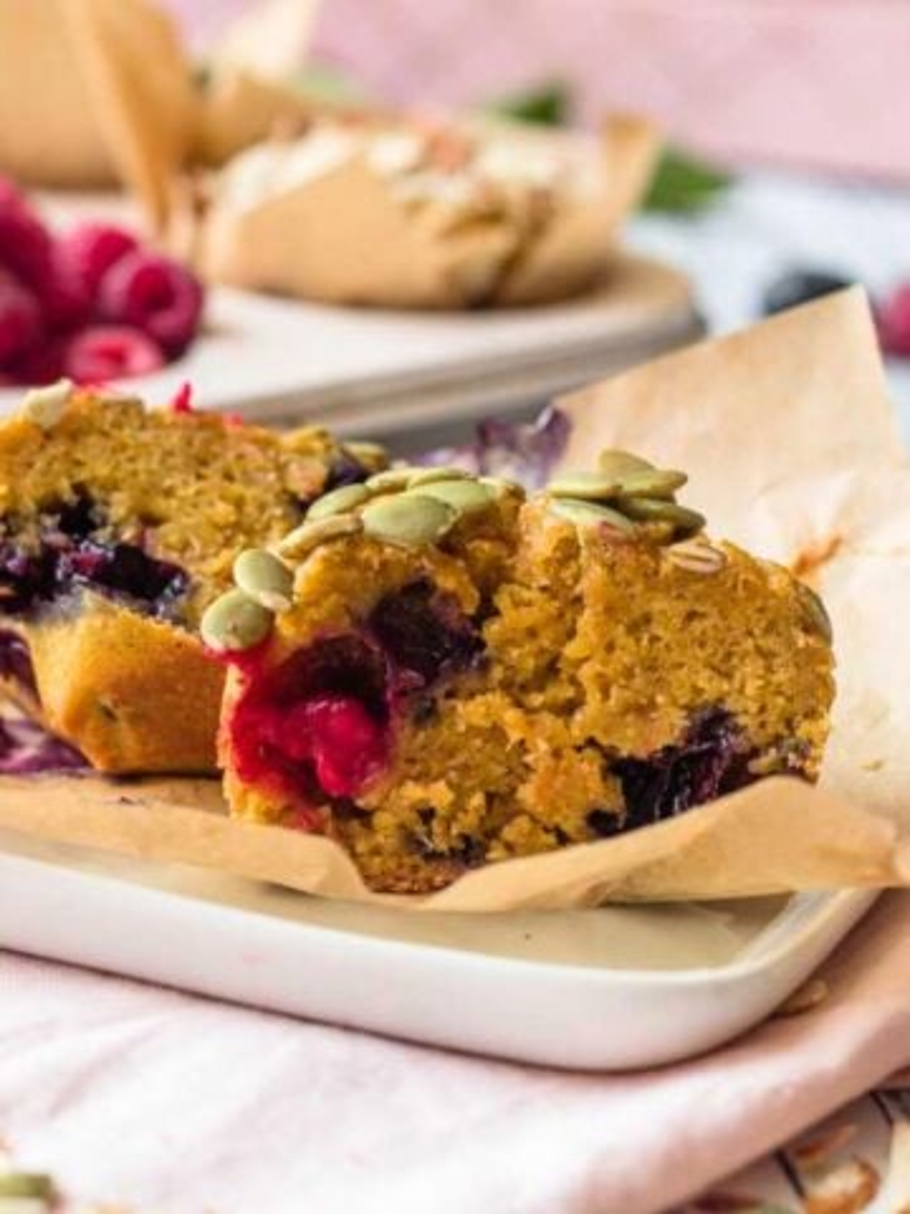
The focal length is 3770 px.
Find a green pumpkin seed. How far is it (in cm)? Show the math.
Position in the image: (408, 519)
Opposite edges: (362, 519), (456, 519)
Apparent size = 456 - 362 = 94 px
Real size: about 1.0 cm
Depth = focal length * real size / apparent size = 3770 * 1.0 / 94 = 40.1 cm
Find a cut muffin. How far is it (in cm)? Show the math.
Position in the image: (511, 671)
Opposite edges: (228, 691), (830, 646)
Apparent size = sqrt((830 - 228)^2 + (691 - 646)^2) = 604 px
Real size: about 6.7 cm
Depth = focal length * real size / apparent size = 3770 * 6.7 / 604 = 41.8 cm
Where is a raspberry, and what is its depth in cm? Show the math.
Position in the image: (152, 299)
Opposite edges: (112, 269), (195, 330)
Apparent size = sqrt((195 - 112)^2 + (330 - 269)^2) = 103 px
Real size: about 1.8 cm
Depth = focal length * real size / apparent size = 3770 * 1.8 / 103 = 65.9 cm
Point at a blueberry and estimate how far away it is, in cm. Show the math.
Position in the image: (683, 772)
Opposite edges: (592, 828), (741, 737)
Apparent size = sqrt((741 - 592)^2 + (828 - 737)^2) = 175 px
Real size: about 1.9 cm
Depth = focal length * real size / apparent size = 3770 * 1.9 / 175 = 40.9 cm
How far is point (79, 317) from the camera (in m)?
0.665
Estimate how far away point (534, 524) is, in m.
0.423
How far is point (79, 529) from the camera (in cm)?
46.0
